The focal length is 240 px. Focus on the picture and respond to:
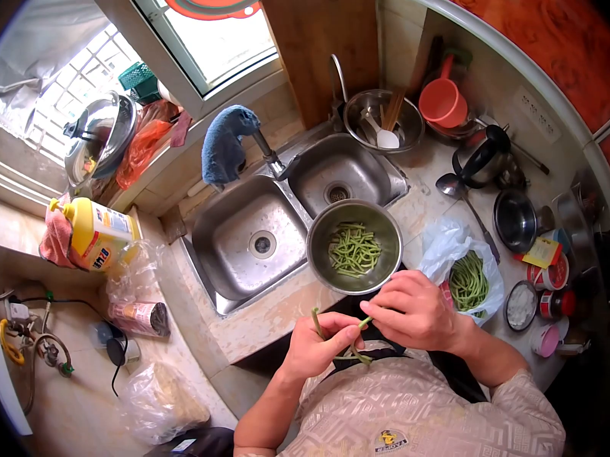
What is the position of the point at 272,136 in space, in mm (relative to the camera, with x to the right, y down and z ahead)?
(-111, -313, 753)

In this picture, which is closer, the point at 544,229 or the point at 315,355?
the point at 315,355

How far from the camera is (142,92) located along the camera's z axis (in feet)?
1.672

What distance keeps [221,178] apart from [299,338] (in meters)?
0.306

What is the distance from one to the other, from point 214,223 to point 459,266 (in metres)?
0.813

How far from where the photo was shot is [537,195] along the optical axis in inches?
16.94

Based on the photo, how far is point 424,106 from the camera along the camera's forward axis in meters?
0.586

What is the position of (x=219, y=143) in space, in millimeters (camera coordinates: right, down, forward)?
(-155, -153, 384)

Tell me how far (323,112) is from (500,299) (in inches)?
27.80

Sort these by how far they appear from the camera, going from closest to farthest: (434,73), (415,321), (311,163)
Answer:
(415,321) → (434,73) → (311,163)

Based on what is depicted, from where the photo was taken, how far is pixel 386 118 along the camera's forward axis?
64.0cm

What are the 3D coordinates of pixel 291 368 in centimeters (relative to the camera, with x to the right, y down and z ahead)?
(-1.9, 17.9, 26.2)

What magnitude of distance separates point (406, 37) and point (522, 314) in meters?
0.844

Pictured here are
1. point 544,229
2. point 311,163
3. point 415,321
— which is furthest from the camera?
point 311,163

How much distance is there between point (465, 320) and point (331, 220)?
17.76 inches

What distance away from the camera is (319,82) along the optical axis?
0.564 meters

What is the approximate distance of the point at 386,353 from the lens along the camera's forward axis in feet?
1.207

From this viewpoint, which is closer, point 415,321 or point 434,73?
point 415,321

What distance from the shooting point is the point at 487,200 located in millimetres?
546

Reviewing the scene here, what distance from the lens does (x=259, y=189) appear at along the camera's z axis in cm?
81.9

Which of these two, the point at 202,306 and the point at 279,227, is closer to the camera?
the point at 202,306

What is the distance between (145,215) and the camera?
27.40 inches

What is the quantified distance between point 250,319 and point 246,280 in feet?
0.755
